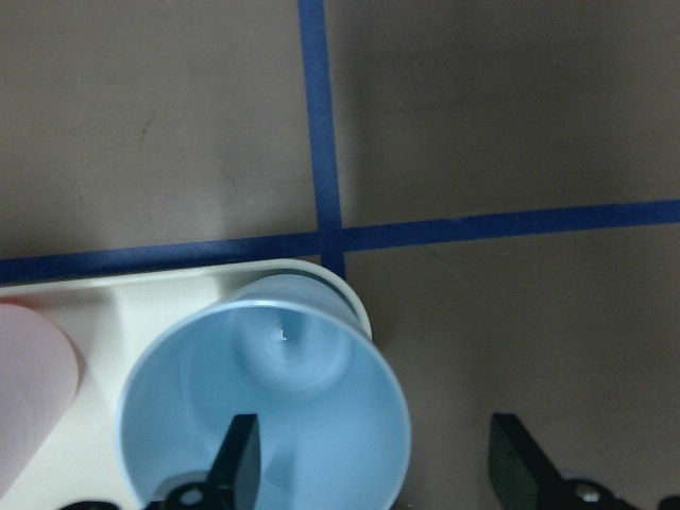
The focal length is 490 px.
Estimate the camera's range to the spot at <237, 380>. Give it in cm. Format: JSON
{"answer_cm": 20.3}
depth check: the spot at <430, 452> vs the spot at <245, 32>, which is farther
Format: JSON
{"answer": "spot at <430, 452>"}
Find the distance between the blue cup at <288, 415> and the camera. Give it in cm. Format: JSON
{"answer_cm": 19.8}
